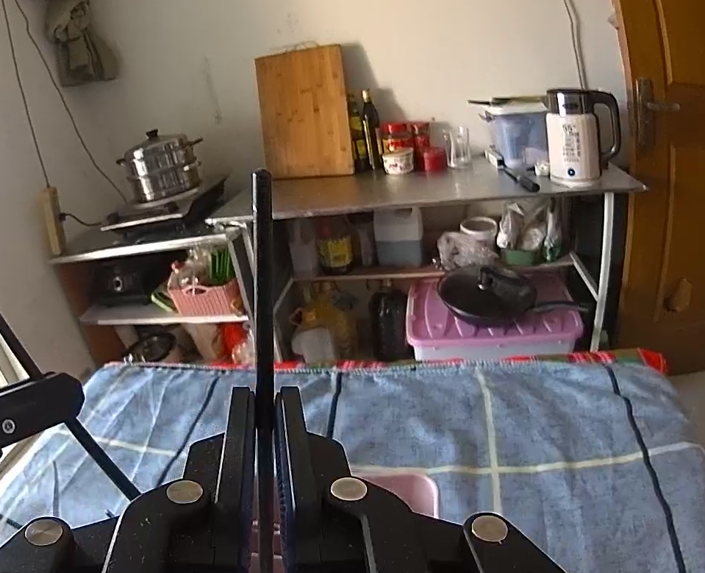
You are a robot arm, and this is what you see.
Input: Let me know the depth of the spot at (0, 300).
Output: Depth: 1.11 metres.
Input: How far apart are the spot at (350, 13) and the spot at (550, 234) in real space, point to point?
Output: approx 0.97 metres
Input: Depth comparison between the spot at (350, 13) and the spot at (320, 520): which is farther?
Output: The spot at (350, 13), by depth.
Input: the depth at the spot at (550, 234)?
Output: Close to 1.38 metres.
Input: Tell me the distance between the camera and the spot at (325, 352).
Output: I'd say 1.59 metres.
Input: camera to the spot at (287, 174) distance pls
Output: Maybe 1.53 metres.
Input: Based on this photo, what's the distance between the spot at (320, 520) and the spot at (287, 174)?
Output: ~1.53 metres
